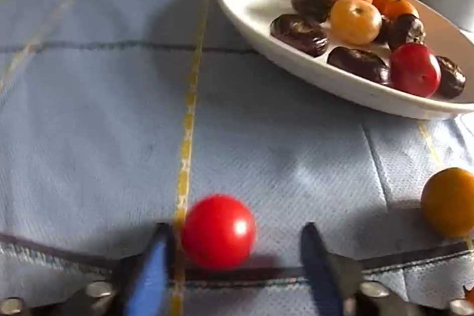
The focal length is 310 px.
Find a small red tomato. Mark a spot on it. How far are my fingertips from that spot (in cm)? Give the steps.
Where the fingertips would meet: pixel (236, 235), depth ≈ 13.1 cm
Small red tomato: pixel (219, 232), depth ≈ 10.6 cm
Forward = object depth - fingertip depth = 10.6 - 13.1 = -2.5 cm
Right of the fingertips ≈ -0.6 cm
Down from the fingertips ≈ -0.8 cm
Straight-line distance = √(forward² + right² + down²) = √((-2.5)² + (-0.6)² + (-0.8)²) = 2.7 cm
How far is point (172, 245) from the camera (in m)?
0.124
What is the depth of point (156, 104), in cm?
18.2
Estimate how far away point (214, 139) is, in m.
0.168
